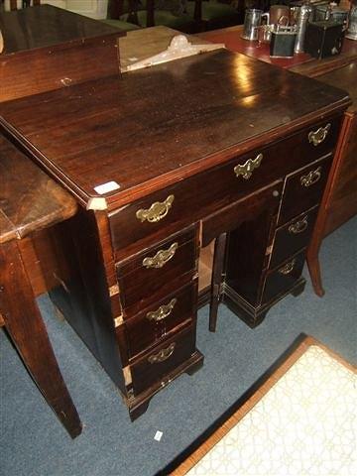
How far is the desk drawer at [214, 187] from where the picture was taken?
About 5.5 ft from the camera.
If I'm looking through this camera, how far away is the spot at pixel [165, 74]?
Estimated at 6.3 ft.
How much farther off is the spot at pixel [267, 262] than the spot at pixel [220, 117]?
Something like 1.3 ft.
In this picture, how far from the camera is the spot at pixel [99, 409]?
It's roughly 6.8 ft from the lens.
